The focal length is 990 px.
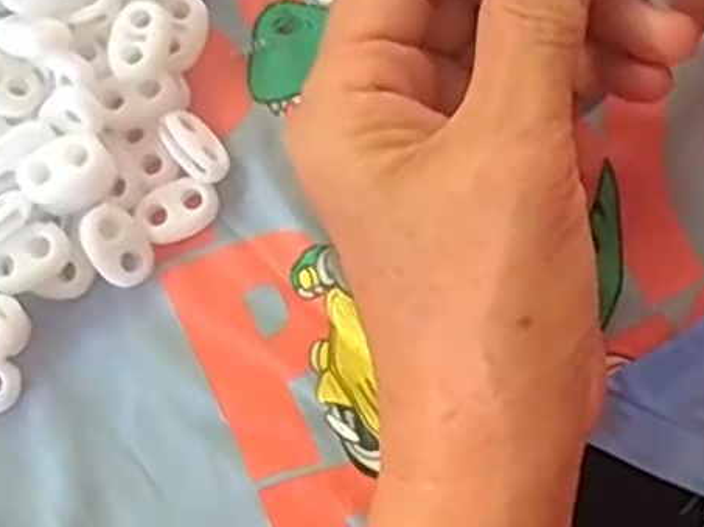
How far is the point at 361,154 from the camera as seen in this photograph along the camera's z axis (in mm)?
208

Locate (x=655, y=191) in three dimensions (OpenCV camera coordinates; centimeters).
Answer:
(8.2, -1.9, 26.8)

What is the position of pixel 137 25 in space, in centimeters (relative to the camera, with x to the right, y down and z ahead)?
(-5.6, -6.2, 25.9)

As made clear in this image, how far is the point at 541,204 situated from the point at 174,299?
11.2cm

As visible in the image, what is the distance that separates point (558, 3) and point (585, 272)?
5.6cm

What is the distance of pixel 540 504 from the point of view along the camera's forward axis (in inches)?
8.16

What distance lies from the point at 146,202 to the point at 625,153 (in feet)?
0.428

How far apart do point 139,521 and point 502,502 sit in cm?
9.8

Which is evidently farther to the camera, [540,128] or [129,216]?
[129,216]

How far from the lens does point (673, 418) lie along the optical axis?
37.7cm

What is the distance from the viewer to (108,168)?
0.845 ft

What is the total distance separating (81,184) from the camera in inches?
9.96

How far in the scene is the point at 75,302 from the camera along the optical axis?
26.2 cm

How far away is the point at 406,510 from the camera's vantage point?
210mm

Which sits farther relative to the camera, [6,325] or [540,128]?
[6,325]

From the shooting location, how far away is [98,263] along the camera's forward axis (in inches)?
10.11

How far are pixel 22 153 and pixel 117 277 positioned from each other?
0.040 m

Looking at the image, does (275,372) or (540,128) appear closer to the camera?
(540,128)

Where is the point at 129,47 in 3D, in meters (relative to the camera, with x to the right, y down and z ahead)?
(-0.058, -0.056, 0.258)

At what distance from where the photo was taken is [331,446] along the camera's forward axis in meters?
0.254

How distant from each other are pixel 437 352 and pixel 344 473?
2.53 inches
